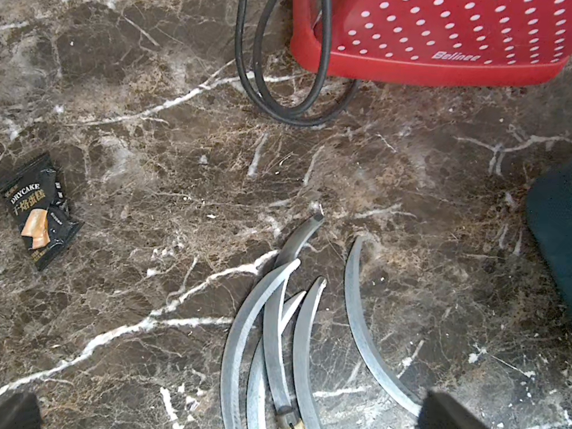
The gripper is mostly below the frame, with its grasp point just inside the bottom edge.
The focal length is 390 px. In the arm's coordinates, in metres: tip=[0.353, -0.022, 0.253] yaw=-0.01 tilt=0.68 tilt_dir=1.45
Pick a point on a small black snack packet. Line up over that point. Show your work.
Small black snack packet: pixel (39, 219)
Where the gripper would land: (205, 319)
Gap right in the image ≈ -0.138 m
Gap up in the image ≈ 0.078 m
Image right, in the arm's axes = (cos(yaw), sin(yaw)) = (cos(-0.01), sin(-0.01)) = (1.000, -0.010)
Image up, in the arm's axes = (-sin(yaw), cos(yaw)) = (0.010, 1.000)
Move = gap right × image right + gap up × image up = -0.138 × (1.000, -0.010) + 0.078 × (0.010, 1.000) = (-0.137, 0.079) m
Target = tip + move = (0.353, -0.022) + (-0.137, 0.079) = (0.216, 0.057) m
Length of the move = √((-0.137)² + 0.079²) = 0.158 m
Lined up already (within 0.02 m)? 0.158 ≥ 0.02, so no
